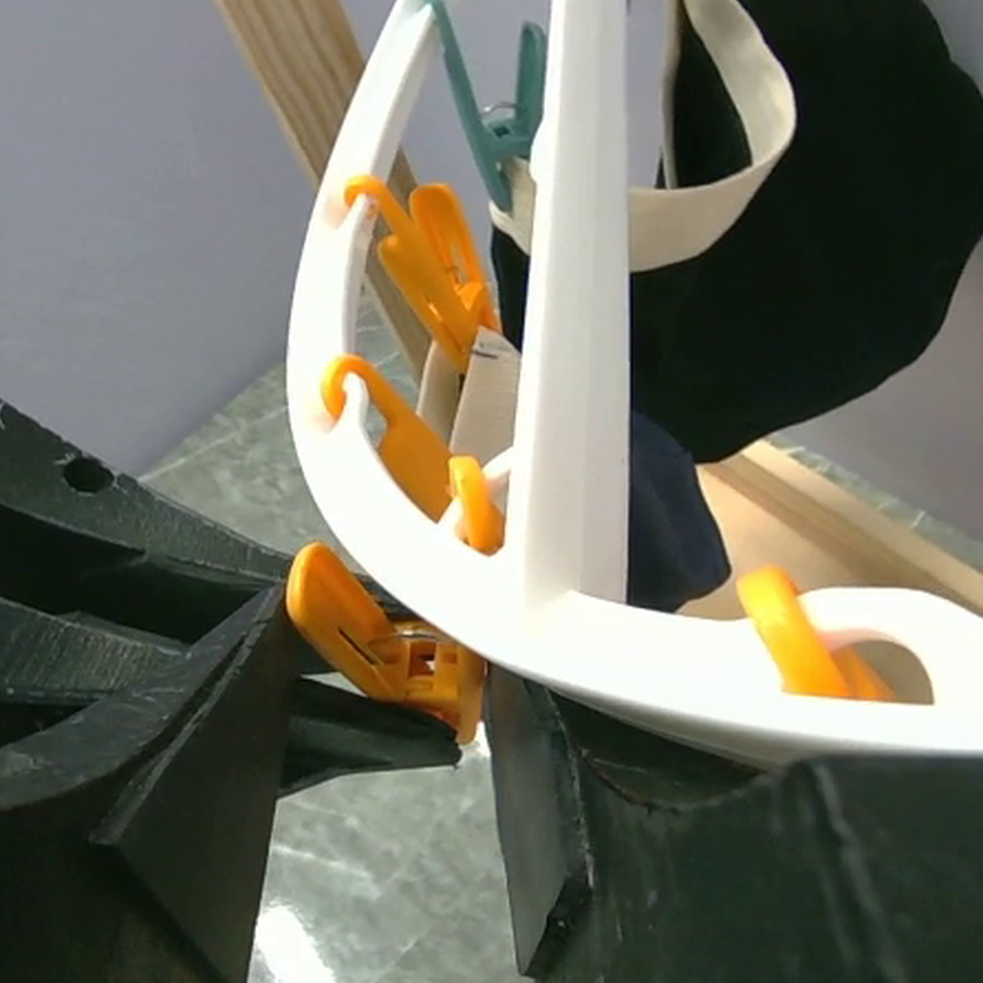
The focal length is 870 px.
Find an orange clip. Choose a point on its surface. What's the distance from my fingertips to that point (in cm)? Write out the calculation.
Where the fingertips would meet: at (387, 605), depth: about 14.9 cm
Orange clip: at (393, 662), depth: about 14.0 cm
Forward = object depth - fingertip depth = 14.0 - 14.9 = -0.9 cm
Right of the fingertips: about 0.1 cm
Down from the fingertips: about 0.8 cm
Distance = sqrt(forward^2 + right^2 + down^2) = sqrt((-0.9)^2 + 0.1^2 + 0.8^2) = 1.2 cm
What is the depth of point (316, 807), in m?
0.554
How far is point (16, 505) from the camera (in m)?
0.153
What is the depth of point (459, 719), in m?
0.144
